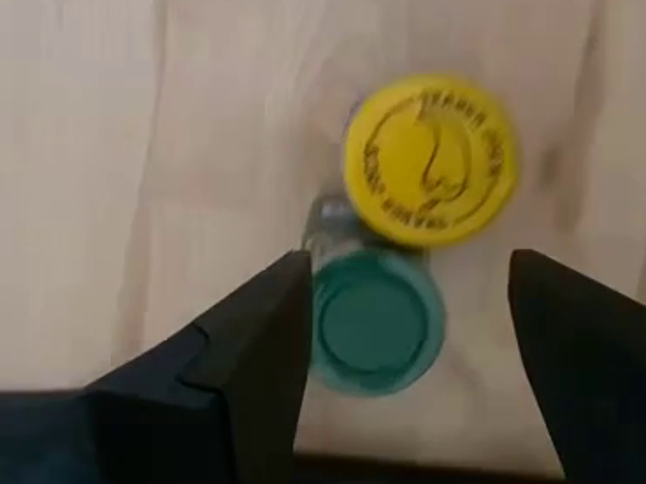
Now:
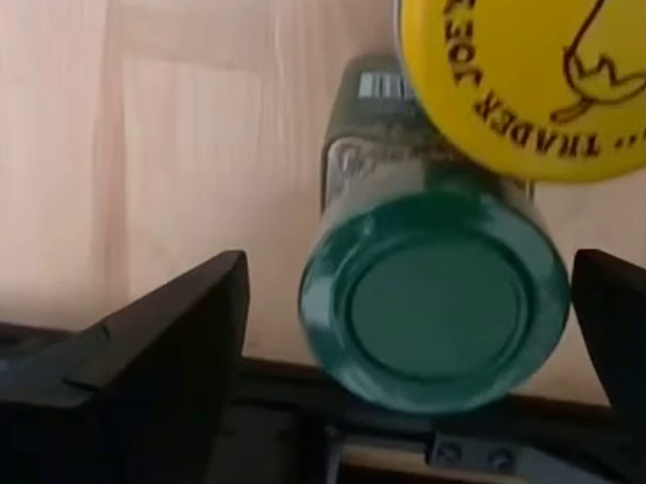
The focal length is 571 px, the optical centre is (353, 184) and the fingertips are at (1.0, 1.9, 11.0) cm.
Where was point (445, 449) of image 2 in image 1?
out of view
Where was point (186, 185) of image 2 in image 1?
[192, 296]
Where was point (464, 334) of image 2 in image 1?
[390, 341]
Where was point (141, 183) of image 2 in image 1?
[156, 296]
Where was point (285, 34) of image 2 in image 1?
[269, 184]
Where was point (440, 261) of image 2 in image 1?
[371, 290]
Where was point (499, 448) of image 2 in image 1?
out of view
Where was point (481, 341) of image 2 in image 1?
[396, 340]
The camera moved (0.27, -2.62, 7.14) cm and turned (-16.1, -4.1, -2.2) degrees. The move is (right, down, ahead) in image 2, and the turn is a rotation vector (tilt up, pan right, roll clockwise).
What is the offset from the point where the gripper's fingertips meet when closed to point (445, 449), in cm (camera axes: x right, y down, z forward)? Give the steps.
In image 1: out of view, so can't triangulate
Depth by eye ≈ 21.6 cm
Right of the camera = (x - centre x) × depth / focal length = (445 - 353) × 21.6 / 571 = 3.5 cm
Down from the camera = (y - centre y) × depth / focal length = (449 - 184) × 21.6 / 571 = 10.0 cm
Offset = (right, down, depth) - fingertips = (3.5, 10.0, 21.6) - (1.0, 1.9, 11.0) = (2.5, 8.1, 10.6) cm
If I closed now, would that point be between the fingertips? no
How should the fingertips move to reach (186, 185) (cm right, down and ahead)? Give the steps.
In image 1: (192, 296)
Lens distortion: small
Without the rotation = (192, 296) rotated by (16.1, 4.1, 2.2) degrees = (236, 128)
Shift in y = 128 - 185 = -57 px
Pixels from centre = 128 - 184 = -56 px
Depth = (focal length × move down - pixels from centre × move ahead) / shift = (571 × (-2.62) - (-56) × 7.14) / (-57) = (-1496.02 - (-399.84)) / (-57) = -1096.18 / (-57) = 19.2 cm
Right of the camera = (x - centre x) × depth / focal length = (186 - 353) × 19.2 / 571 = -5.6 cm
Down from the camera = (y - centre y) × depth / focal length = (185 - 184) × 19.2 / 571 = 0.0 cm
Offset = (right, down, depth) - fingertips = (-5.6, 0.0, 19.2) - (1.0, 1.9, 11.0) = (-6.6, -1.9, 8.2) cm
If I closed now, would that point be between the fingertips? no
